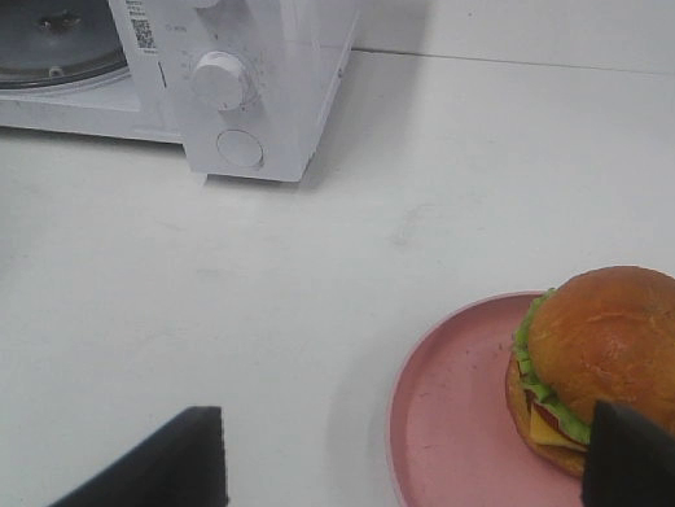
(1) Measure the sideways offset of the round pink plate located at (456, 441) from the jaws.
[A] left by 36 millimeters
[B] right by 36 millimeters
Solution: B
(2) Measure the sideways offset of the burger located at (625, 355) from the jaws.
[A] left by 111 millimeters
[B] right by 111 millimeters
Solution: B
(3) Moving forward 83 millimeters along where it's aimed, does the hand stay short of the burger located at (625, 355)?
[A] No
[B] Yes
Solution: B
(4) Approach-axis distance from fingertips to the round pink plate located at (456, 441), please.
[A] 227 millimeters
[B] 446 millimeters
Solution: A
